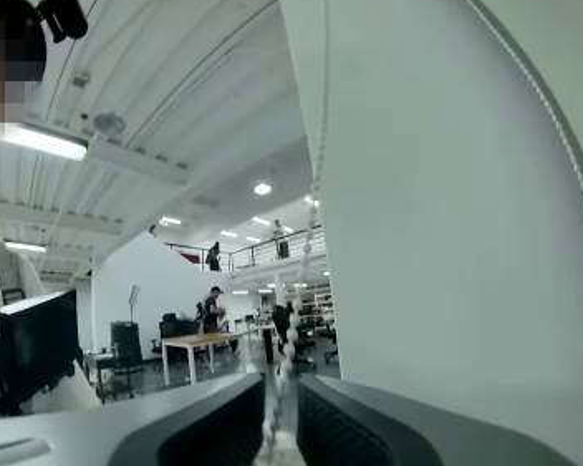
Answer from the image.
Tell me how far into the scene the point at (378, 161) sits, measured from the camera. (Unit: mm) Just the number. 202
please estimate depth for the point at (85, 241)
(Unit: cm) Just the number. 327.6
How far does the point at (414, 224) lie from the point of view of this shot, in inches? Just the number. 7.1
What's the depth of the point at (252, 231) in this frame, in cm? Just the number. 416.4
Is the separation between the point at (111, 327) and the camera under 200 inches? Yes
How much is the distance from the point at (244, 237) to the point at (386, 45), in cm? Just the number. 408.9
